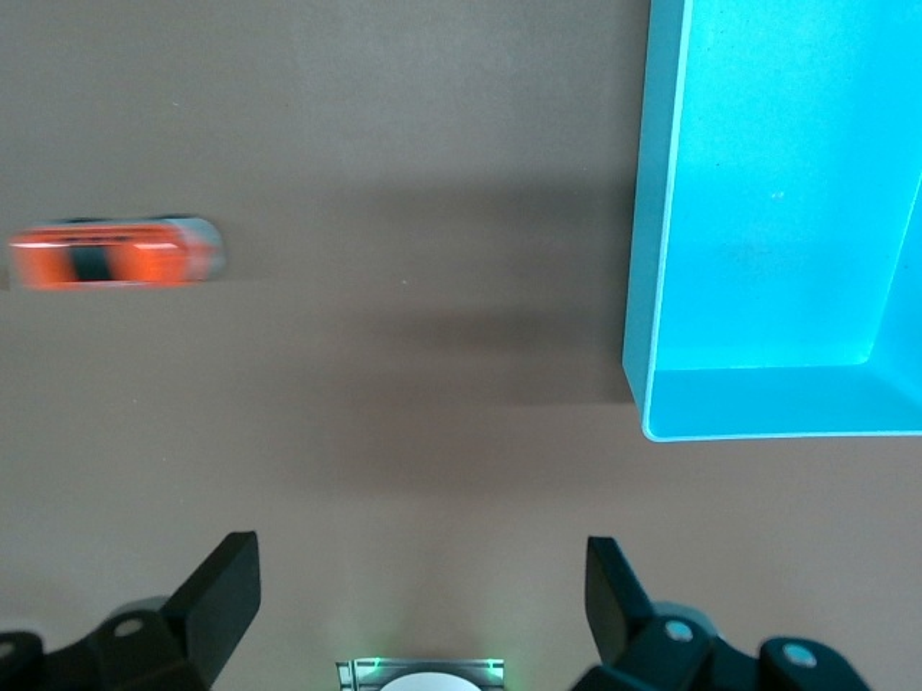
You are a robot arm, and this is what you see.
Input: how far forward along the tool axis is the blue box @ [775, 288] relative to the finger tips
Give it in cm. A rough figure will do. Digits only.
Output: 31
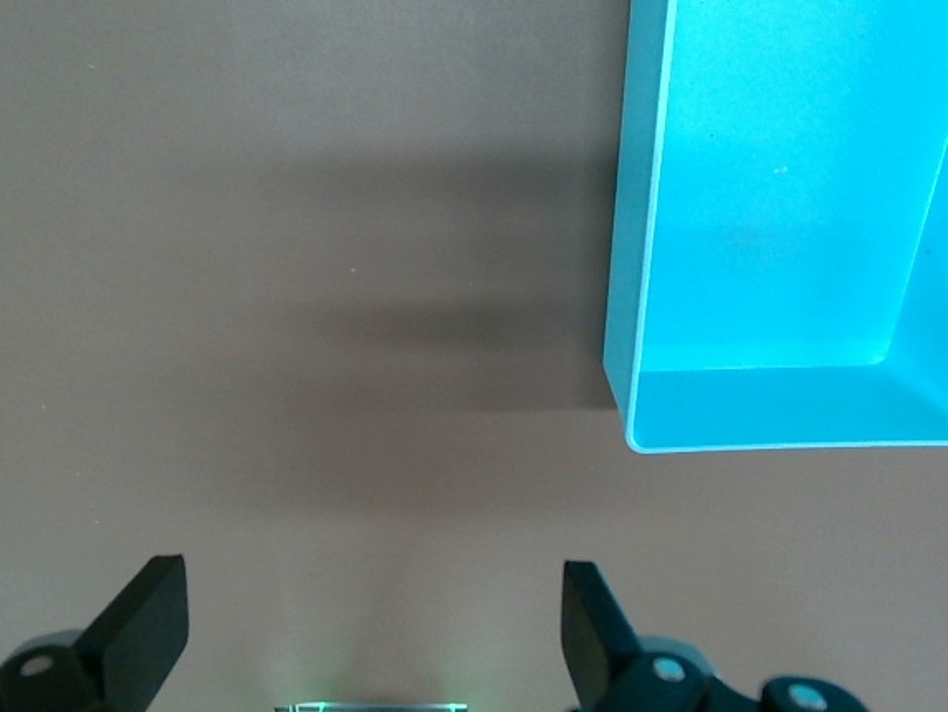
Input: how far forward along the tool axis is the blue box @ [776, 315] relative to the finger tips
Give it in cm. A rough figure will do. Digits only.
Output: 32
